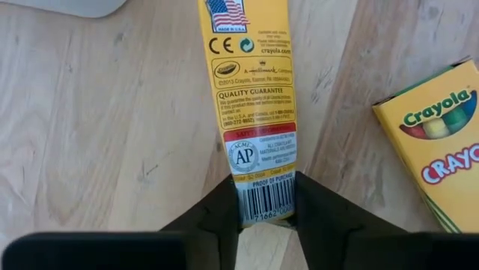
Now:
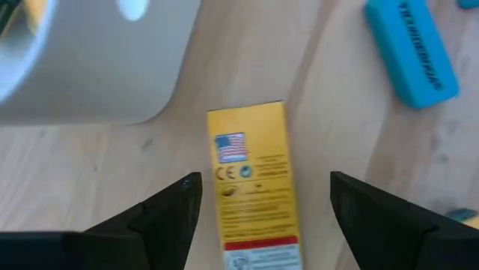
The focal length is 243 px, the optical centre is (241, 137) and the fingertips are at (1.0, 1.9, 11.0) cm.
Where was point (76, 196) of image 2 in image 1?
[56, 100]
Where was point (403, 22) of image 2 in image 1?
out of view
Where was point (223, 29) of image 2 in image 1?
out of view
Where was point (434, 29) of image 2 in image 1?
out of view
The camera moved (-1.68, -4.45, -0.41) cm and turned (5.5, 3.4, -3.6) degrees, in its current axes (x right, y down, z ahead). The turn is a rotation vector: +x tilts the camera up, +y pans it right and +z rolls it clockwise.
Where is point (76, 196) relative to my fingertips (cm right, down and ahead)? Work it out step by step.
Same point in image 1: (56, 100)
Lens distortion: small
With the camera's turn undone = (56, 100) rotated by (-5.5, -3.4, 3.6) degrees = (37, 110)
Disparity in y = 110 - 196 = -86 px
Pixels from centre = 110 - 137 = -27 px
Depth = (focal length × move down - pixels from centre × move ahead) / disparity = (243 × (-4.45) - (-27) × (-0.41)) / (-86) = (-1081.35 - 11.07) / (-86) = -1092.42 / (-86) = 12.7 cm
Right of the camera = (x - centre x) × depth / focal length = (76 - 241) × 12.7 / 243 = -8.6 cm
Down from the camera = (y - centre y) × depth / focal length = (196 - 137) × 12.7 / 243 = 3.1 cm
Offset = (right, down, depth) - fingertips = (-8.6, 3.1, 12.7) - (1.0, 1.9, 11.0) = (-9.6, 1.2, 1.7) cm
Between the fingers? no
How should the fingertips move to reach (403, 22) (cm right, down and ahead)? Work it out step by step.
Same point in image 1: out of view, so can't triangulate
Depth by eye ≈ 10.3 cm
Right of the camera = (x - centre x) × depth / focal length = (403 - 241) × 10.3 / 243 = 6.9 cm
Down from the camera = (y - centre y) × depth / focal length = (22 - 137) × 10.3 / 243 = -4.9 cm
Offset = (right, down, depth) - fingertips = (6.9, -4.9, 10.3) - (1.0, 1.9, 11.0) = (5.9, -6.8, -0.7) cm
Between the fingers? no
